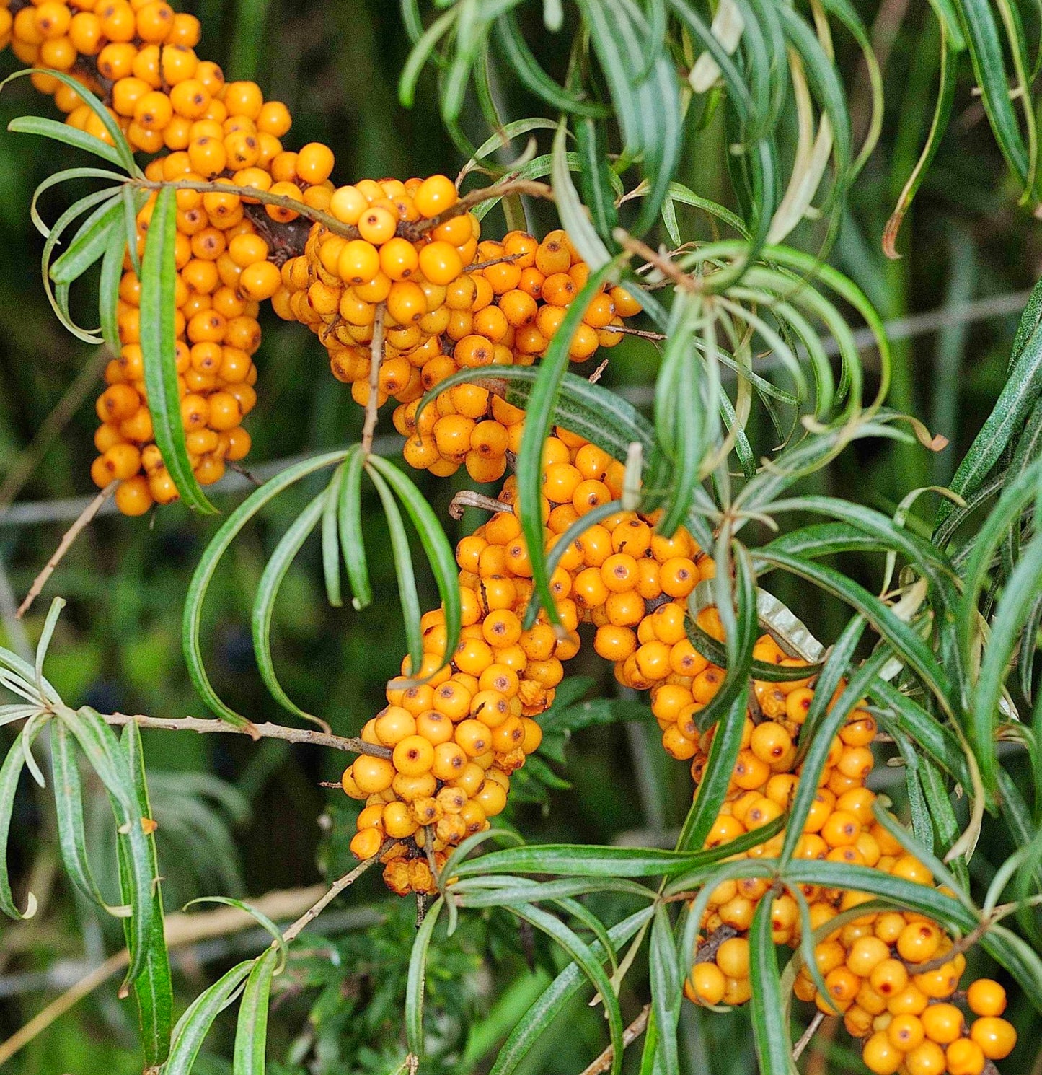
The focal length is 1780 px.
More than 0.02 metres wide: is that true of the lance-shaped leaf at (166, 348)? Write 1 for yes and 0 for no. 0
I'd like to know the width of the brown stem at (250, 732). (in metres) 0.002 metres
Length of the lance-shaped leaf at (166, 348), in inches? 2.4 inches
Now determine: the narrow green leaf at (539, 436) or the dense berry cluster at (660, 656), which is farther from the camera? the dense berry cluster
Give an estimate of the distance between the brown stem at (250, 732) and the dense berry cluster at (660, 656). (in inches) 3.2 inches
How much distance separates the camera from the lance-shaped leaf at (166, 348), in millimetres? 343 millimetres
